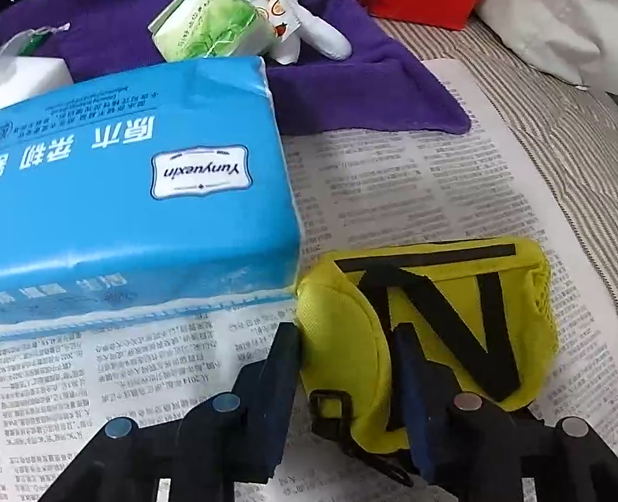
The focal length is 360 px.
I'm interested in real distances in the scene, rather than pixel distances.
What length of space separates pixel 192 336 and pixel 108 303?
1.52 inches

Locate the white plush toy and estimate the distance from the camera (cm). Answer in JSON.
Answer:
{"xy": [323, 36], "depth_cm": 19.1}

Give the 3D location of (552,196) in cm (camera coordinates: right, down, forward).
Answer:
(14.7, -3.3, 18.3)

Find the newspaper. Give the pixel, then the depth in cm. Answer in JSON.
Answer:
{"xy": [410, 185], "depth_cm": 17.4}

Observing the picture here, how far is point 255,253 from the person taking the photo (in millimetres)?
94

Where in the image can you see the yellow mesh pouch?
[446, 333]

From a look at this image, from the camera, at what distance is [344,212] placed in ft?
0.536

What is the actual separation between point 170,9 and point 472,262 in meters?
0.221

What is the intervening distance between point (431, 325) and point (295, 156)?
0.341 feet

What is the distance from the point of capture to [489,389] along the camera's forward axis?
0.378ft

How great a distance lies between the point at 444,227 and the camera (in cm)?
16.4

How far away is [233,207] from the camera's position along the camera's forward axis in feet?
0.304

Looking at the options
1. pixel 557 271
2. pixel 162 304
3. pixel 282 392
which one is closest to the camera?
pixel 282 392

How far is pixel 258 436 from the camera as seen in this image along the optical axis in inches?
2.89

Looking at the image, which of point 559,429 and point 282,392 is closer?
point 559,429

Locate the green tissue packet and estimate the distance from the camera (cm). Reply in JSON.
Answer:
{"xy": [209, 20], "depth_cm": 16.4}

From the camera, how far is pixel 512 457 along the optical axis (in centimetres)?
5.5

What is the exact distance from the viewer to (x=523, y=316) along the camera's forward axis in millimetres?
120

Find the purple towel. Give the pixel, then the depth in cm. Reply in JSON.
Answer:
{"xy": [351, 91], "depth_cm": 16.6}

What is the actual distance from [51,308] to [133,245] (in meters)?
0.045

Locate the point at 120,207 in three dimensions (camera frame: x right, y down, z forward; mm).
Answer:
(-51, -11, 88)

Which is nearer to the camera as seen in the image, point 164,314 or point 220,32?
point 164,314

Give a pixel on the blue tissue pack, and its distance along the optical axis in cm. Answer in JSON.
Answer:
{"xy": [109, 197], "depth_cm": 8.8}
